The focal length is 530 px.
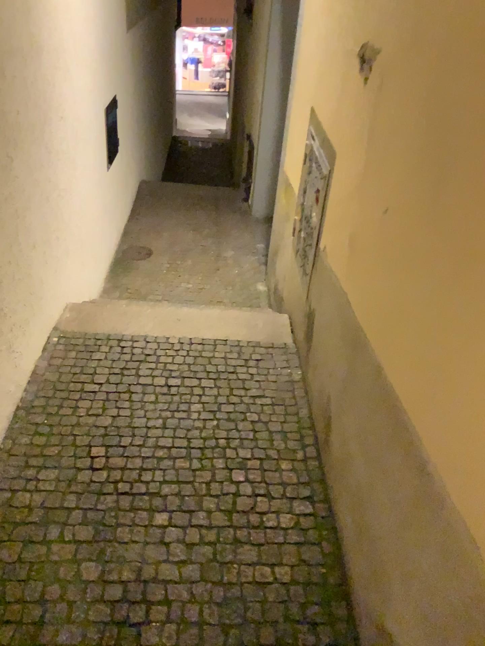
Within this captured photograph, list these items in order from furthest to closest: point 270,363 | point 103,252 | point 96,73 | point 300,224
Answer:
point 103,252 → point 96,73 → point 300,224 → point 270,363

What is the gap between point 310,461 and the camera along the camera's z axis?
2309mm

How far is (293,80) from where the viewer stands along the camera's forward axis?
12.1 ft

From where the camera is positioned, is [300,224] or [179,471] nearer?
[179,471]

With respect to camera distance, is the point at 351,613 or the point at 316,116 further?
the point at 316,116

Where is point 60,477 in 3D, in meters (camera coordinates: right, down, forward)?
(-0.72, 0.64, 2.12)

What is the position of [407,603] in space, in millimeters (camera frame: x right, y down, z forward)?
(400, 696, 1290)

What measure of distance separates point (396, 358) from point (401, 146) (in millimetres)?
598

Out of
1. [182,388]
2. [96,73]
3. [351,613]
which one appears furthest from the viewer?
[96,73]

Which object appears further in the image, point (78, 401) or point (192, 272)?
point (192, 272)

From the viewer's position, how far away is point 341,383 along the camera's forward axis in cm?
204

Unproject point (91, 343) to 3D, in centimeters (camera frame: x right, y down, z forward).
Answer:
(-84, 15, 296)

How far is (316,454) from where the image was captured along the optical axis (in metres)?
2.32

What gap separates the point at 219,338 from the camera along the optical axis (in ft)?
10.2

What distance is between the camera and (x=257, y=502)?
210 centimetres

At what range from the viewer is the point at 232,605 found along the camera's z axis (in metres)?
1.74

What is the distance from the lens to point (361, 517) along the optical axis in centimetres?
170

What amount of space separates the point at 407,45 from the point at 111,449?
1.85 metres

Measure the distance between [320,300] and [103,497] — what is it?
4.14 ft

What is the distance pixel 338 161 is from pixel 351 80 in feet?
1.04

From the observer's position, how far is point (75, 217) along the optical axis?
3.40m

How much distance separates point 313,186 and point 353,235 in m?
0.91

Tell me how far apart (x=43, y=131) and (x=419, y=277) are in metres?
2.01
